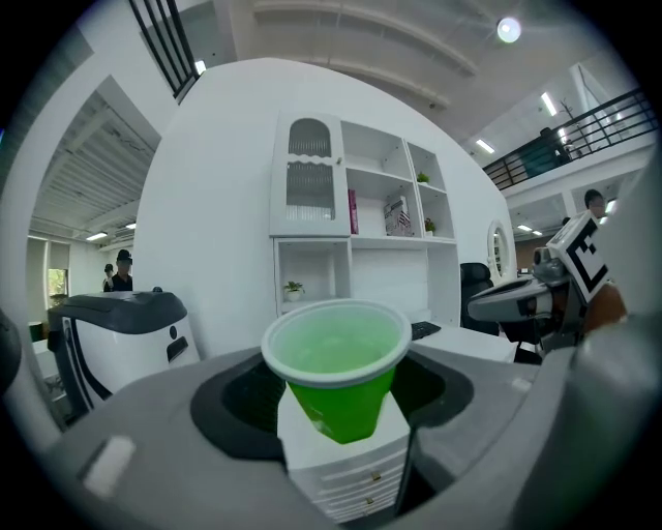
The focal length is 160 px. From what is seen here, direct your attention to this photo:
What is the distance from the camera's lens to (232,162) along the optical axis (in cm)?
75.8

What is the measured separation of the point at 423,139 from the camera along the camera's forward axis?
1.094 m

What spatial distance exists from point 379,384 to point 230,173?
1.124 metres

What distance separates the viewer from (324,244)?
0.622 metres

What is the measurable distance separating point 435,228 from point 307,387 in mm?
1094

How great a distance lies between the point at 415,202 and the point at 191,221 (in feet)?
4.017

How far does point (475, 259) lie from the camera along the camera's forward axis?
3.732 ft

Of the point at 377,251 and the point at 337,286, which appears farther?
the point at 377,251

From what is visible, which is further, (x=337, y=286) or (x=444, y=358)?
(x=337, y=286)

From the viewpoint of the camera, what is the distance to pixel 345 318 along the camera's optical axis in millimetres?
111

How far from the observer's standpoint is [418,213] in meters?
0.698

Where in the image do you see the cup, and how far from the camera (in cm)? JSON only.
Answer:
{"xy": [339, 367], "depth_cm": 10.5}

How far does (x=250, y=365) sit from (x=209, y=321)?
91.5 cm

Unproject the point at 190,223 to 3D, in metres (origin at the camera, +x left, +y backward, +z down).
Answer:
(0.810, -0.695, -0.248)

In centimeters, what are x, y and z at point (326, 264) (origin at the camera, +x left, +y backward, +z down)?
(3.5, -85.1, -1.1)

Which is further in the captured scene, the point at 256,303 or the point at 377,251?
the point at 377,251

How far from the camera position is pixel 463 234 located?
111.7 cm

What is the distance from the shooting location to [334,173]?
0.571 m
